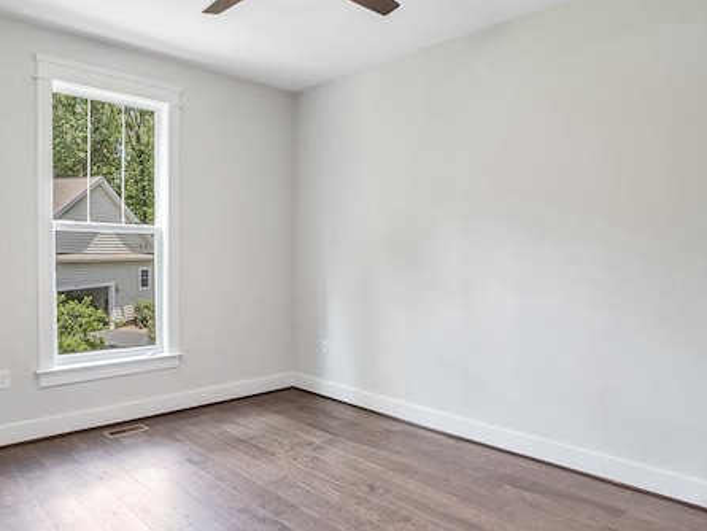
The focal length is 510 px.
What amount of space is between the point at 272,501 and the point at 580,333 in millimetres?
1889

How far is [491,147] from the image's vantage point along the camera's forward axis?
10.7 ft

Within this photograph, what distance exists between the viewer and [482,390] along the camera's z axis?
10.8ft

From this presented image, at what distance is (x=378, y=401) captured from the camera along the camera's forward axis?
12.8ft

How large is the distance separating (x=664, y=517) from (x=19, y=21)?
14.7 feet

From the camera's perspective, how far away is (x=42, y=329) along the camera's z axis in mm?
3212

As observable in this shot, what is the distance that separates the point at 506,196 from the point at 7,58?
10.4ft

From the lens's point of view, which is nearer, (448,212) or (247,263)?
(448,212)

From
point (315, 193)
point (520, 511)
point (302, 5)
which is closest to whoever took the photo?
point (520, 511)

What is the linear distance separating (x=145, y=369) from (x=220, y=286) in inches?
34.1

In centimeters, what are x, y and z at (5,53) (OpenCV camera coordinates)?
(-212, -129, 307)

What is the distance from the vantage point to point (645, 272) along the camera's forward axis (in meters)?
2.65

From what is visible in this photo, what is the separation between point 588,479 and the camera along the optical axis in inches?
109

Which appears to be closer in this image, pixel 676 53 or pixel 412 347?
pixel 676 53

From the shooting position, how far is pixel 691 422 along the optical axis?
2502 millimetres

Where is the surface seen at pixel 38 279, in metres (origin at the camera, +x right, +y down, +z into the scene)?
(-2.02, 0.09, 3.20)

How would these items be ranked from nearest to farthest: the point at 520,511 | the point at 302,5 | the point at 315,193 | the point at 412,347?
1. the point at 520,511
2. the point at 302,5
3. the point at 412,347
4. the point at 315,193

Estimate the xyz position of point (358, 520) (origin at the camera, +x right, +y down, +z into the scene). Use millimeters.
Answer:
(20, 1152, 2263)

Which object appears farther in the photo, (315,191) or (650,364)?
(315,191)

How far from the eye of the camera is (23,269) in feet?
10.3

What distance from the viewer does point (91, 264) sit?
11.6ft

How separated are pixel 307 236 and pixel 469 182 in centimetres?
167

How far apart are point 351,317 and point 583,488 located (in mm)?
2062
